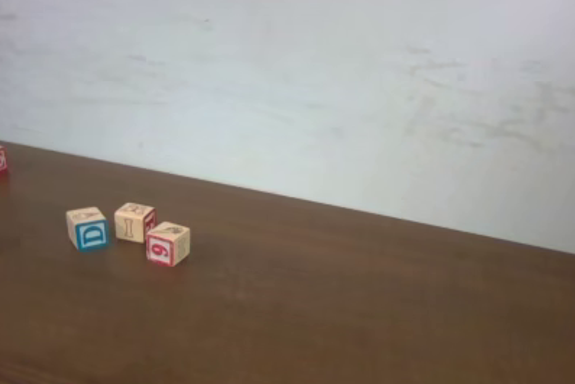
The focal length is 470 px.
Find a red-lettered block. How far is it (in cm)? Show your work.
Position in the image: (168, 236)
Edges: (147, 244), (190, 244)
Size in the image = 190 - 147 = 43 px
True size: about 4.1 cm
Distance from the camera = focal length * true size / size in the image = 470 * 4.1 / 43 = 44.8 cm
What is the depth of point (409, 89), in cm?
55.7
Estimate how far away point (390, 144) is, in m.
0.591
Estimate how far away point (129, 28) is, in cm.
58.6
